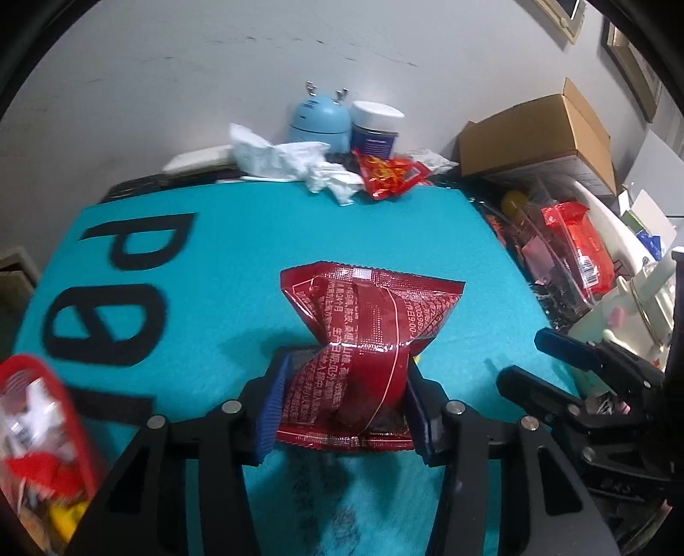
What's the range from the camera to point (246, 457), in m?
~0.063 m

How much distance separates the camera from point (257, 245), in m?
~0.232 m

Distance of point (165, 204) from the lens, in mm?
~253 mm

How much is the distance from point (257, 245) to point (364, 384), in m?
~0.180 m

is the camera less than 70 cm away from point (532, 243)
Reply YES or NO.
YES

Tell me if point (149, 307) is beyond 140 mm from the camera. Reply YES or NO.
YES

